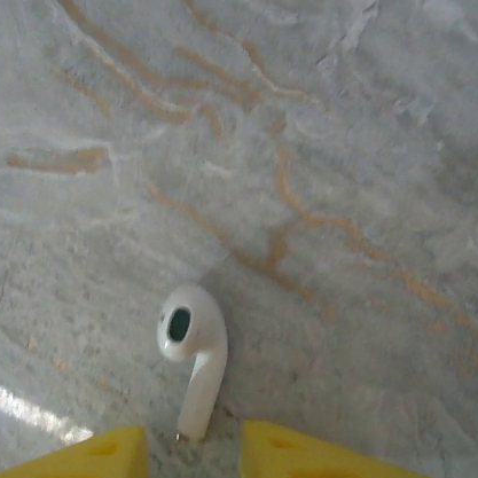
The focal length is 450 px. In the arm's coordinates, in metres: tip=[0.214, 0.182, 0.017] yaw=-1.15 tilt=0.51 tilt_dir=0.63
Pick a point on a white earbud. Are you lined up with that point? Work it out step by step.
White earbud: pixel (192, 326)
Spot straight below the gripper: (196, 438)
Gap right in the picture: about 0.001 m
Gap up in the picture: about 0.026 m
Picture right, in the arm's axes = (cos(yaw), sin(yaw)) = (cos(-1.15), sin(-1.15)) = (0.408, -0.913)
Picture up, in the arm's axes = (-sin(yaw), cos(yaw)) = (0.913, 0.408)
Move = gap right * picture right + gap up * picture up = 0.001 * (0.408, -0.913) + 0.026 * (0.913, 0.408) = (0.024, 0.010) m
Target = tip + move = (0.214, 0.182) + (0.024, 0.010) = (0.238, 0.192) m
Distance to move = sqrt(0.024^2 + 0.010^2) = 0.026 m
Lined up (within 0.02 m)? 0.026 >= 0.02, so no
